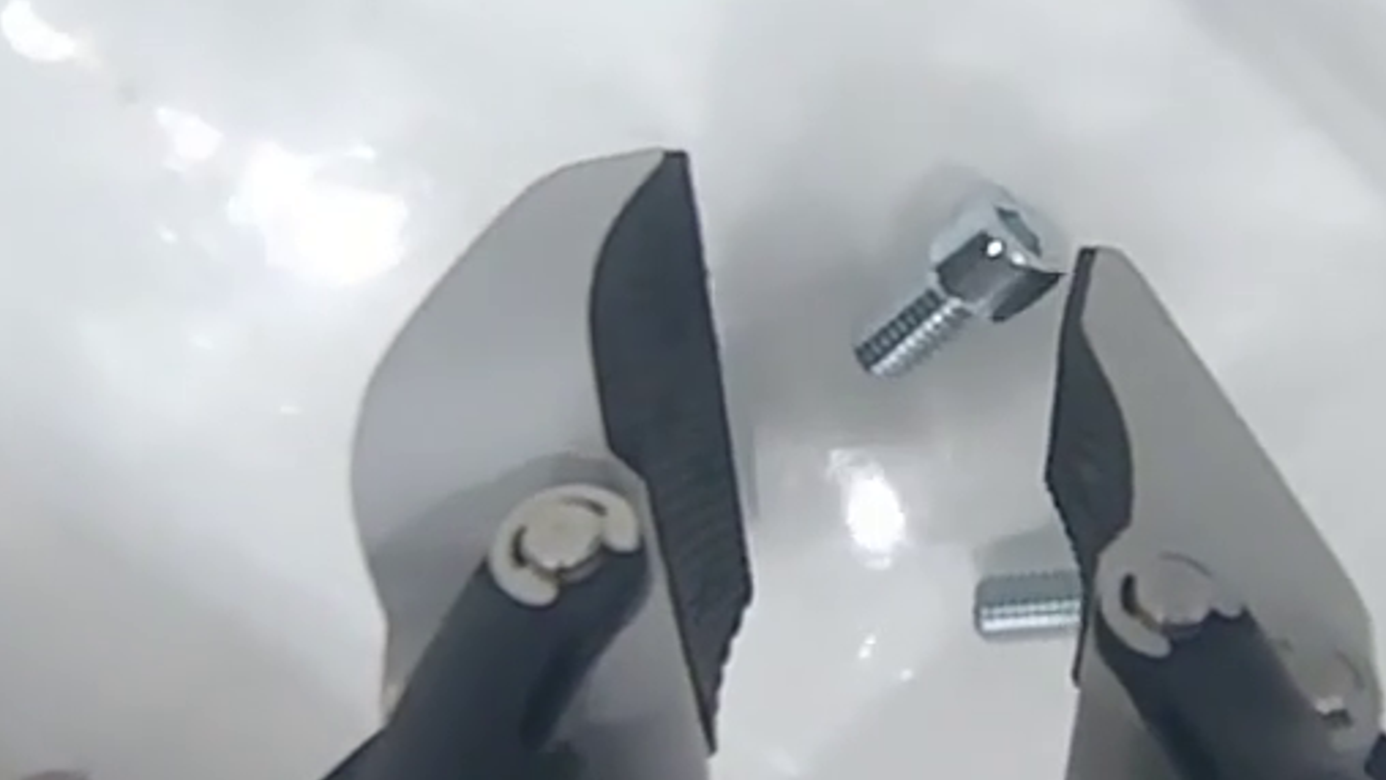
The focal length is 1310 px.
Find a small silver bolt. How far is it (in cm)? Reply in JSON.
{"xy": [991, 257], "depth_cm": 13.4}
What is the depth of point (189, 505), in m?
0.147
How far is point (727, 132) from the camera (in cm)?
13.3
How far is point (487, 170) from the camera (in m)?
0.134
